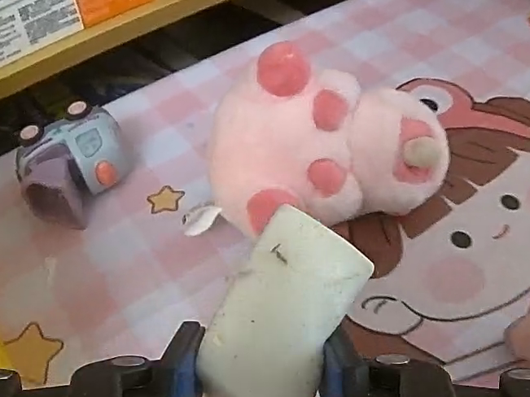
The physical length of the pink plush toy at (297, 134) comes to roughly 102 millimeters.
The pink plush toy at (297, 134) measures 66 millimeters across.
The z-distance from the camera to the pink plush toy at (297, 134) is 250 millimeters.
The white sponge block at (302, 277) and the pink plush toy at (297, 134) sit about 119 millimeters from each other.
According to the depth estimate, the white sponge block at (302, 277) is 139 millimeters from the camera.
